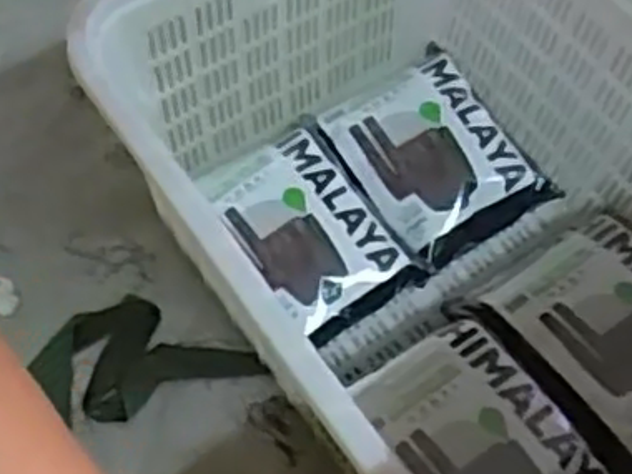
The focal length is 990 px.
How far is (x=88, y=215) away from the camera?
1.493 metres

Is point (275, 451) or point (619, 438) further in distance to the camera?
point (275, 451)

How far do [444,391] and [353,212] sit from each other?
0.287 meters

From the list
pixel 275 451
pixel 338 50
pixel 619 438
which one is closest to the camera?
pixel 619 438

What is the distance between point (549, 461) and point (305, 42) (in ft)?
2.060

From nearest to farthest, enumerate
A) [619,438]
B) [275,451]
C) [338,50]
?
[619,438]
[275,451]
[338,50]

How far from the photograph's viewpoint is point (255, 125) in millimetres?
1381

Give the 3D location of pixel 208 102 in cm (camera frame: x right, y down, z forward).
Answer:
(-14.0, -17.6, 128.6)

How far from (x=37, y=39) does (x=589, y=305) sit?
0.953m

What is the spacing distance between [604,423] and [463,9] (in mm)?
578

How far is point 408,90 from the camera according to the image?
139.3 centimetres

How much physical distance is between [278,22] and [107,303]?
437 mm

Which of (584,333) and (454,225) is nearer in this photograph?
(584,333)

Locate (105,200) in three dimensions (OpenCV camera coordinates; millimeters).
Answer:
(-318, -55, 1483)

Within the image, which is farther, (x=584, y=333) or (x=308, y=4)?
(x=308, y=4)

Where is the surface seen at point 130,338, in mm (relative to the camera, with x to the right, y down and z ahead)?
(-244, 133, 1294)

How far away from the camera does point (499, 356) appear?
1145mm

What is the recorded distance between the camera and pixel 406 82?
140.2 centimetres

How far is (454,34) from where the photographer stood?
1381 millimetres

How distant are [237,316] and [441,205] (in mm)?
312

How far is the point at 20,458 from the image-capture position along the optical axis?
1.048 feet

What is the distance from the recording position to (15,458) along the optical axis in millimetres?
318

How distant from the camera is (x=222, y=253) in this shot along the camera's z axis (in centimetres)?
92.4
